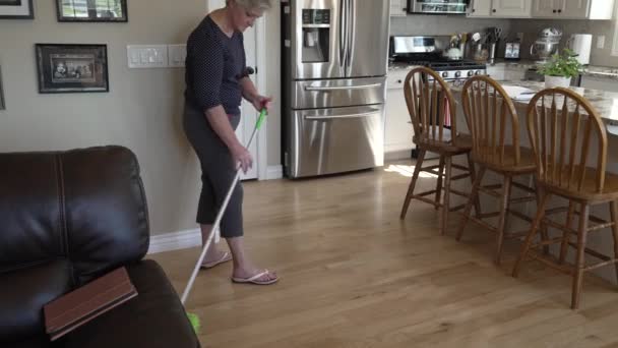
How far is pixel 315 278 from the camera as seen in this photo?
291cm

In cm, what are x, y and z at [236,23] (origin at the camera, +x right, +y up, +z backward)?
(-31, 65, -247)

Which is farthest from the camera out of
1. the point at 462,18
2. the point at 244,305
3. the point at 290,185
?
the point at 462,18

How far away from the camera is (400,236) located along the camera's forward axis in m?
3.47

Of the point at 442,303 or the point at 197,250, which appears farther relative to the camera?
the point at 197,250

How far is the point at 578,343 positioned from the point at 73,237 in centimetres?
199

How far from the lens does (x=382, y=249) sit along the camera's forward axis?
3.27 meters

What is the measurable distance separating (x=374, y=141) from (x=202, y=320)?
2736 millimetres

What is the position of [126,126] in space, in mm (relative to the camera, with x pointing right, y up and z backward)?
(-930, 241, -2902)

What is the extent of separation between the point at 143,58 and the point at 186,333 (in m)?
1.77

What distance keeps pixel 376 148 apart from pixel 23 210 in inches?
140

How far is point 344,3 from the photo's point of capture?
4.37 m

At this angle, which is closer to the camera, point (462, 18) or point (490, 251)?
point (490, 251)

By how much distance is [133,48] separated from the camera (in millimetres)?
2807

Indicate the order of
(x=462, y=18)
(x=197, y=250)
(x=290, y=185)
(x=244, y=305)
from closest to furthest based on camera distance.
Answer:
(x=244, y=305) < (x=197, y=250) < (x=290, y=185) < (x=462, y=18)

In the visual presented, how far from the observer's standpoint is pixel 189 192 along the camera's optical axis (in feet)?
10.3

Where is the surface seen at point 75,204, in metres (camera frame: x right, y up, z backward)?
(-0.69, -0.09, -1.68)

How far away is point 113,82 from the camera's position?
9.23 ft

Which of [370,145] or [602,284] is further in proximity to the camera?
[370,145]

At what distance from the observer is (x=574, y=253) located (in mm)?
3066

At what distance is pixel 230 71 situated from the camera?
2.55m

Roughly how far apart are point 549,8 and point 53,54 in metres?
4.48

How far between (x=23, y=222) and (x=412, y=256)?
2.11 meters
